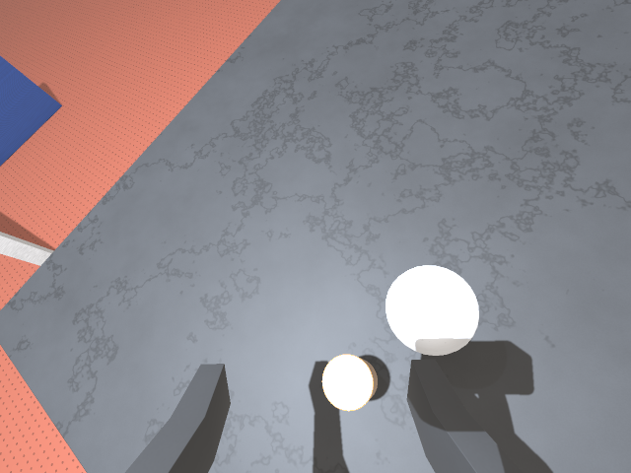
Input: Distance from the cylinder at (349, 382) to the ball at (432, 310)? Reply in plain English.
Output: The estimated distance from the cylinder at (349, 382) to the ball at (432, 310) is 6.2 centimetres.
Input: Check the photo: how much farther is point (115, 38) than point (85, 387)? Reply in plain English.
Output: The additional distance from the camera to point (115, 38), beyond point (85, 387), is 182.7 centimetres.
Input: Range to point (599, 463)? Reply in plain English.
Output: From the viewpoint of this photo, point (599, 463) is 17.4 centimetres away.
